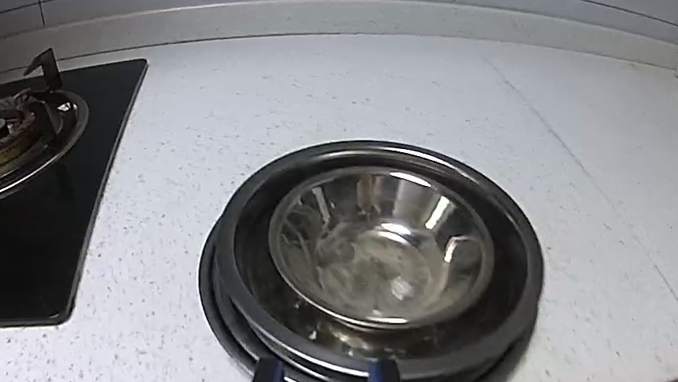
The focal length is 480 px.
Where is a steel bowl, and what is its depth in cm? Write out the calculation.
Location: (379, 246)
Endpoints: (270, 250), (492, 244)
Size in pixels = sqrt((492 - 270)**2 + (250 - 244)**2) = 222 px
Physical size ~ 12.9 cm
Distance from the camera = focal length * physical size / size in pixels = 480 * 12.9 / 222 = 27.9 cm
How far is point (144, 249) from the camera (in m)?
0.318
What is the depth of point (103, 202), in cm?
35.1
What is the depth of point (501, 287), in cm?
24.9
